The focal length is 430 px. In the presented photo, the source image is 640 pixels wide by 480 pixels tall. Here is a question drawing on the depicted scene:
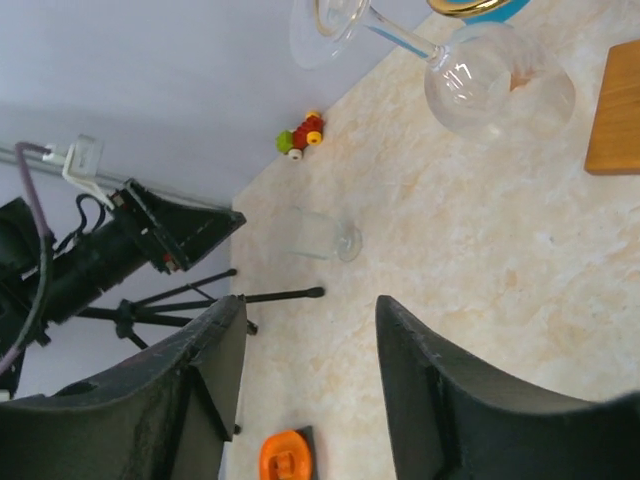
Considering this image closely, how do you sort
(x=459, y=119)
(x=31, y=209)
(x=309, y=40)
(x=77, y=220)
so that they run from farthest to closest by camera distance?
(x=77, y=220) → (x=31, y=209) → (x=459, y=119) → (x=309, y=40)

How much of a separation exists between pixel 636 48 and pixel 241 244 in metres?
0.805

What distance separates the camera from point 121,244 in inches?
16.10

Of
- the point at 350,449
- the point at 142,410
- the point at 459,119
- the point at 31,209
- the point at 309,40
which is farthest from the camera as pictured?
the point at 350,449

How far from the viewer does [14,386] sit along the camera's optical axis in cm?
37.8

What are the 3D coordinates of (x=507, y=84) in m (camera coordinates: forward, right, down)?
(0.249, 0.108, -0.090)

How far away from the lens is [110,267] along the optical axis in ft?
1.338

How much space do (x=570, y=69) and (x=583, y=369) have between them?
0.304m

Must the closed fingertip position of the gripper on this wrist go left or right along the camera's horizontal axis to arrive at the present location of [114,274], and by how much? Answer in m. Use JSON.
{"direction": "left", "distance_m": 0.192}

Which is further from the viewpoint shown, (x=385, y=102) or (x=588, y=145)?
(x=385, y=102)

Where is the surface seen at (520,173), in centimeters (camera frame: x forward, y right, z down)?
(47.4, 22.0, -7.3)

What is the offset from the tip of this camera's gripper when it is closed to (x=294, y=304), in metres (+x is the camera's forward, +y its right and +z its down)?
(0.632, -0.042, 0.095)

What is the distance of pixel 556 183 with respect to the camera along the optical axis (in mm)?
438

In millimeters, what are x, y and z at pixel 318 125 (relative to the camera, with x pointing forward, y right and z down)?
(812, -3, -214)

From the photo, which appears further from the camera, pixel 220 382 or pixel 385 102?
pixel 385 102

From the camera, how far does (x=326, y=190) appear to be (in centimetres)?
77.4

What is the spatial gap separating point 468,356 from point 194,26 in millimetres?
693

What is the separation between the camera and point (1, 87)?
0.728 metres

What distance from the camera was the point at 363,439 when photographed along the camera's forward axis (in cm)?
57.9

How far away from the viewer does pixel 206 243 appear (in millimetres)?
434

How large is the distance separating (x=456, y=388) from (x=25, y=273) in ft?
1.414

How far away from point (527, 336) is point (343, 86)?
1.754 feet

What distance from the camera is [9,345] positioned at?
1.211 ft

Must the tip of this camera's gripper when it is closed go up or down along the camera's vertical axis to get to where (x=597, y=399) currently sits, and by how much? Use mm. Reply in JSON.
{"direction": "down", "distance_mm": 116}

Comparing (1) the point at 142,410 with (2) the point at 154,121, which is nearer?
(1) the point at 142,410

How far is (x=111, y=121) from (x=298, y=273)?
1.516ft

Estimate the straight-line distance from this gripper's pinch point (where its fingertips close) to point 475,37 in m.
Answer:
0.193
